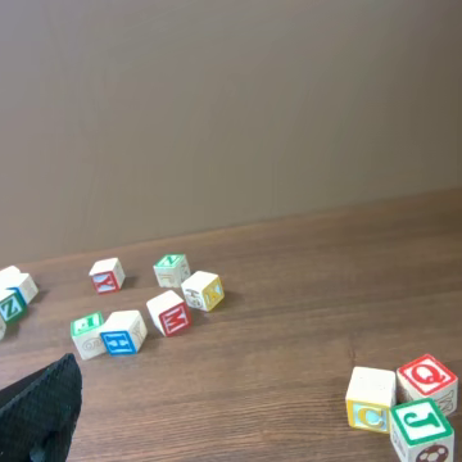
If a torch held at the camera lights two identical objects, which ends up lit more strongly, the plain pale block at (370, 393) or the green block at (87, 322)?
the plain pale block

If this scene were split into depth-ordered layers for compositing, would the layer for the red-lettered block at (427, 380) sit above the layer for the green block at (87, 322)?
yes

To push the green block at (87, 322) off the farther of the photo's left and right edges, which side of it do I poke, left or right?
left

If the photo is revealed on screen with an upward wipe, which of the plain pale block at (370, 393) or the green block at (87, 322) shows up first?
the plain pale block

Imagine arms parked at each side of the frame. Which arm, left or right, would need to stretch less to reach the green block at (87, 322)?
left

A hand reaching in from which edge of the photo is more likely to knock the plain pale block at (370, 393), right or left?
right

